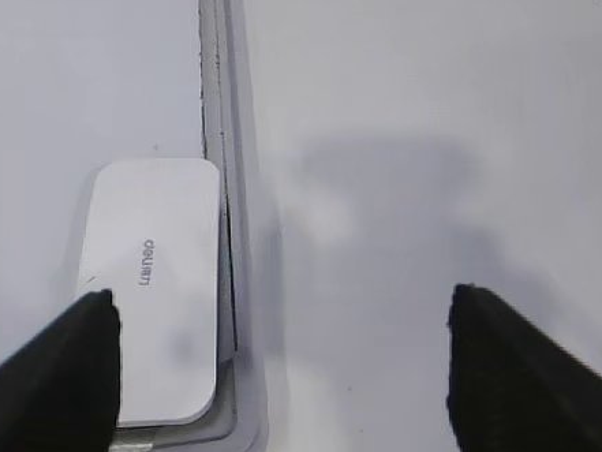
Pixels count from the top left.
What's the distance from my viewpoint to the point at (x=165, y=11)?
40.1 centimeters
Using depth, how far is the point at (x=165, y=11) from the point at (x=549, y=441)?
37.0 centimeters
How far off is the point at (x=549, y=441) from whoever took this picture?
8.4 centimeters
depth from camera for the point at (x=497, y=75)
38.8 centimeters
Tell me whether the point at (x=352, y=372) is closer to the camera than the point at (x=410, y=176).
yes
